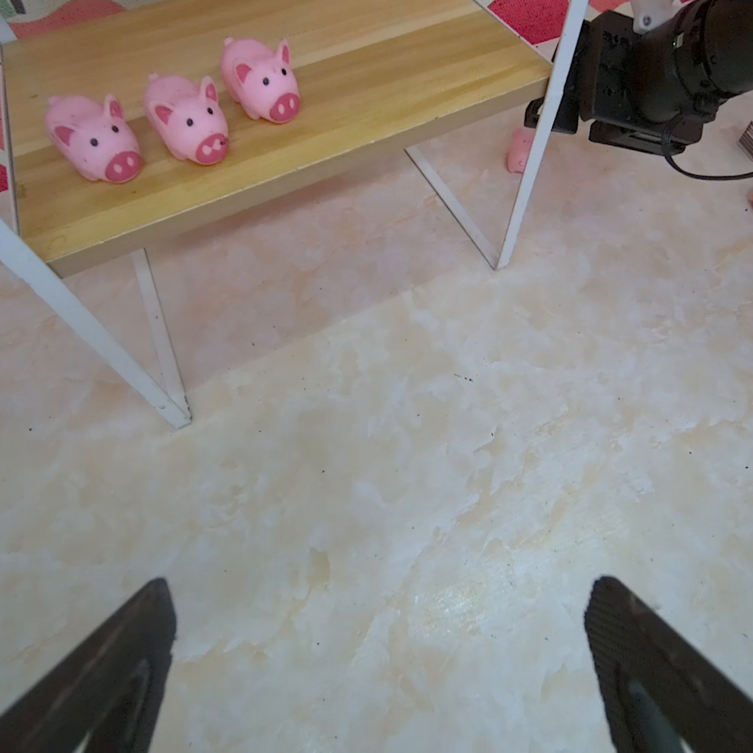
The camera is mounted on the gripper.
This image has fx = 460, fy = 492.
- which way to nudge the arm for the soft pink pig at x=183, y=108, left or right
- Left, that's it.
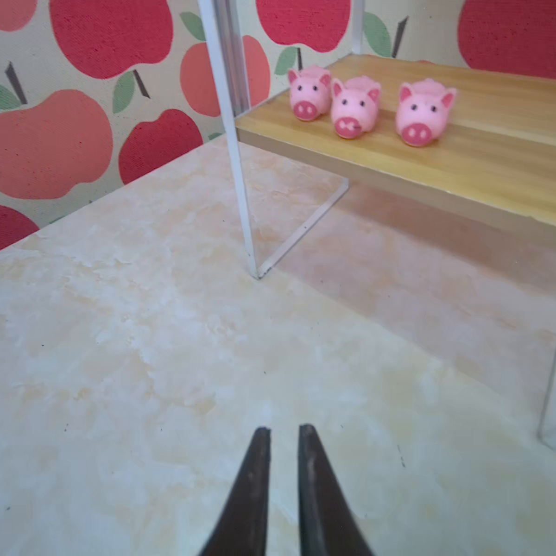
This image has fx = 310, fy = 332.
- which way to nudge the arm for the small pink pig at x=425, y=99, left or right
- Right, that's it.
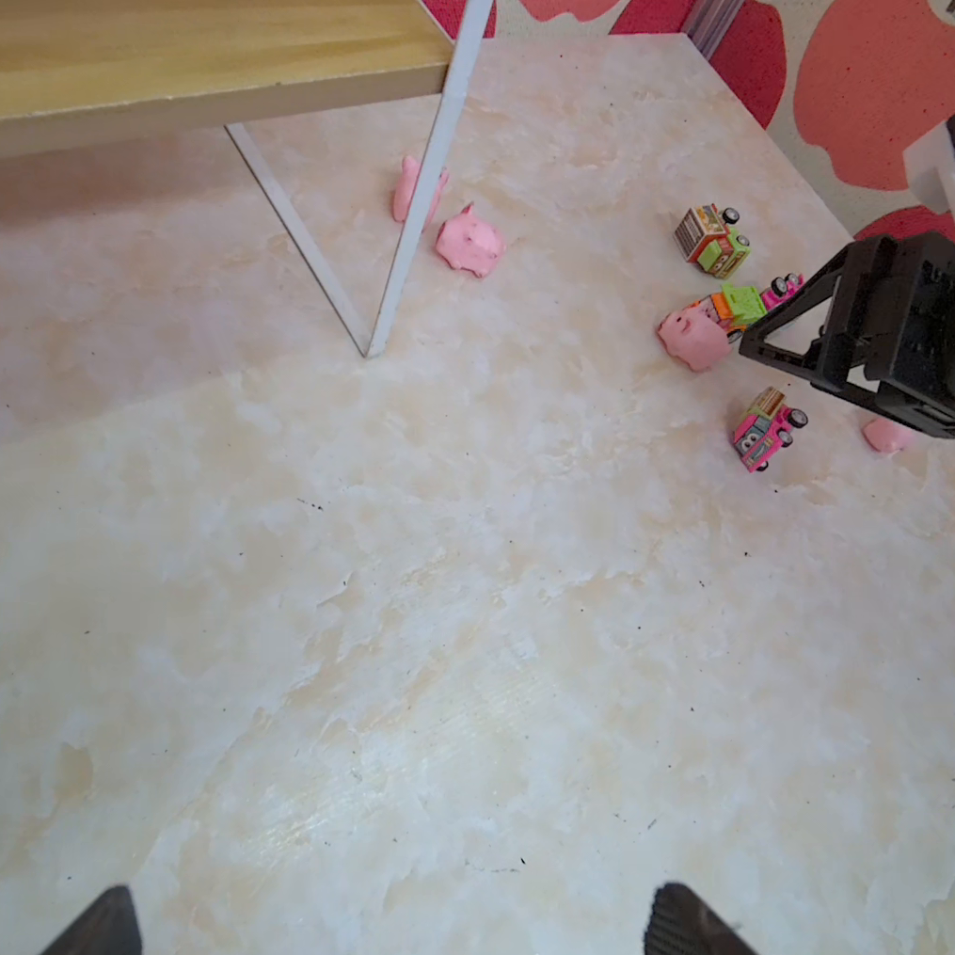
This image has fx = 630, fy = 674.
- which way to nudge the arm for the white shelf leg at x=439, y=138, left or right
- Right, that's it.
